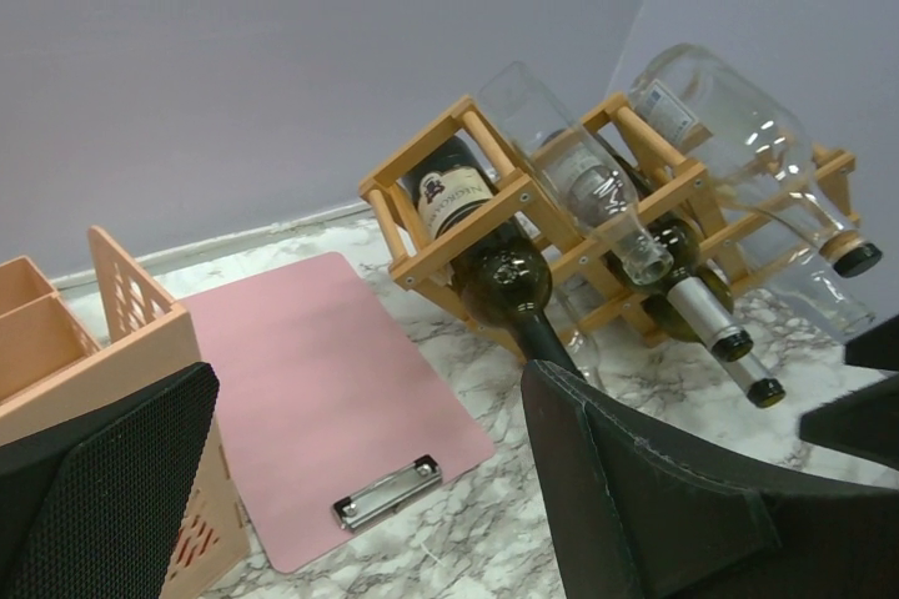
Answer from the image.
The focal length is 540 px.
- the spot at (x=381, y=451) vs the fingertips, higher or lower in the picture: Lower
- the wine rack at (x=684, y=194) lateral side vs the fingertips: Right
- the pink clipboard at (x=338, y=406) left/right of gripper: Left
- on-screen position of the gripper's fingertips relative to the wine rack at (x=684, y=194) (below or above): Below
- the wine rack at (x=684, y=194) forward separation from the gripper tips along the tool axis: 10.2 inches
